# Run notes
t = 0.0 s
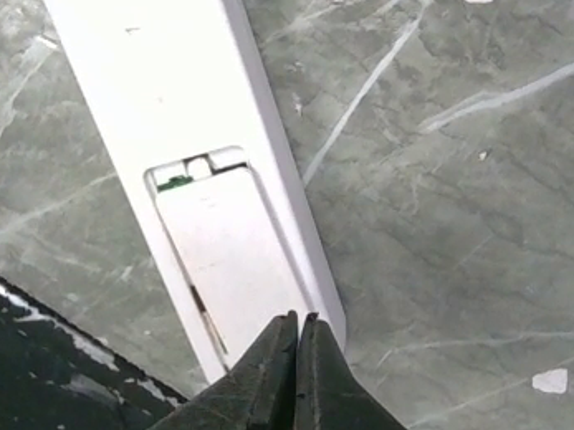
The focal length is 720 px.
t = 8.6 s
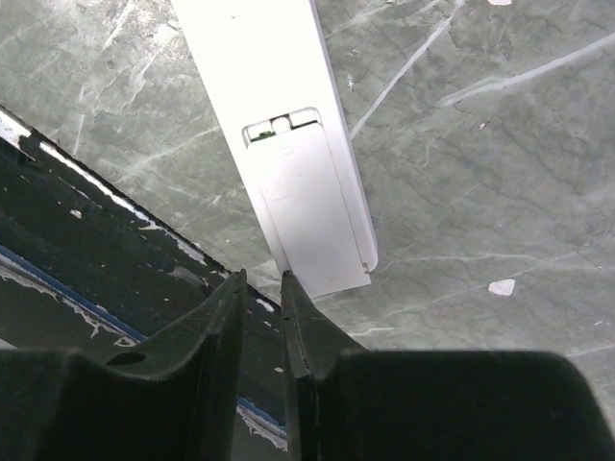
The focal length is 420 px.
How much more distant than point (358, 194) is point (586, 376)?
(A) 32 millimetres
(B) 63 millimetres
B
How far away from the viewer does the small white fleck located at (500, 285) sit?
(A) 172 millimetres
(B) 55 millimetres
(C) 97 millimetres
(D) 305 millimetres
A
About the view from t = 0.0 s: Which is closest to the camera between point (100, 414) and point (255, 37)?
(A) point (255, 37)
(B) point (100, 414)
A
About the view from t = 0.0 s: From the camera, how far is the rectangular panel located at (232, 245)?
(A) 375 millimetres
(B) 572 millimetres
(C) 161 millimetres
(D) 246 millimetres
C
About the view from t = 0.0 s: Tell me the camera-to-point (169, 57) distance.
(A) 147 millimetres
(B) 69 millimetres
A
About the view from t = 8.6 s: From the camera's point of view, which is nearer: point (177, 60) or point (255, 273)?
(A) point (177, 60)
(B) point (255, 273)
A
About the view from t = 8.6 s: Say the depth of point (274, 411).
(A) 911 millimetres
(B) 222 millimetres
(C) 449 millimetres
B
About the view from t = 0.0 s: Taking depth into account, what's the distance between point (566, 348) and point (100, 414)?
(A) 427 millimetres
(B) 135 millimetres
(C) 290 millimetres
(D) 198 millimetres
B
